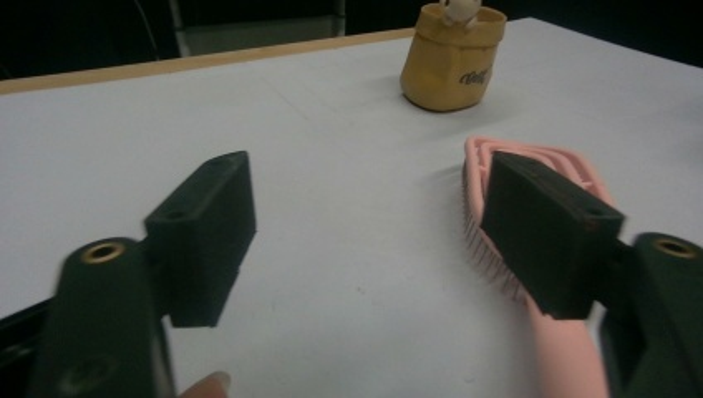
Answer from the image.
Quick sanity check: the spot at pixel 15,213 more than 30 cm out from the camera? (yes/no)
no
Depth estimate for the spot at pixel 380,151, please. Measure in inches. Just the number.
10.8
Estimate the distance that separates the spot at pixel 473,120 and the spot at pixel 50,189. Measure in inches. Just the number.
12.6
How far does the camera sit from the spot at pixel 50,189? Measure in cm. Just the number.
21.7
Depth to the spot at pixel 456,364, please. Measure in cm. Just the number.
15.2
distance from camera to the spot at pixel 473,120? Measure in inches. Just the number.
12.9
